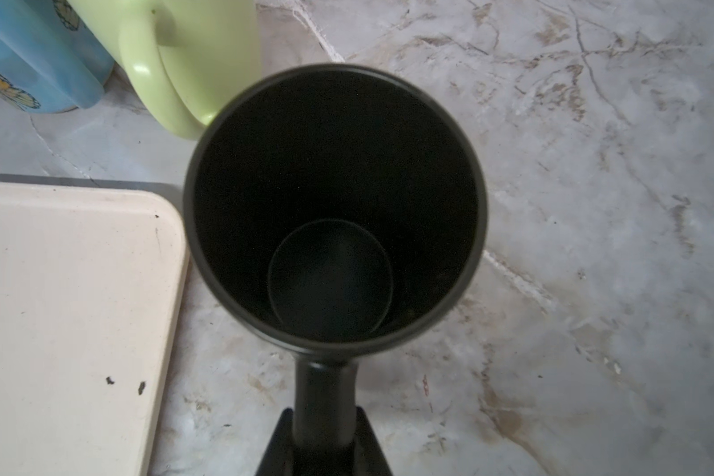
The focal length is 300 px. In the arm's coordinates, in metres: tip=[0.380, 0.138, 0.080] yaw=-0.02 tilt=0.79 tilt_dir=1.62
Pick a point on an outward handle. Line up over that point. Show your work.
Outward handle: pixel (143, 16)
Going straight down, the gripper lands at: (319, 423)
Offset right in the image ≈ -0.061 m
Offset up in the image ≈ 0.126 m
Image right, in the arm's axes = (cos(yaw), sin(yaw)) = (cos(-0.02), sin(-0.02)) = (1.000, -0.020)
Image up, in the arm's axes = (-sin(yaw), cos(yaw)) = (0.020, 1.000)
Move = offset right · image right + offset up · image up = -0.061 · (1.000, -0.020) + 0.126 · (0.020, 1.000) = (-0.058, 0.127) m
Target = tip + move = (0.380, 0.138) + (-0.058, 0.127) = (0.322, 0.265) m
Length of the move = √((-0.058)² + 0.127²) = 0.140 m
Lined up before moving (within 0.02 m)? 0.140 ≥ 0.02, so no
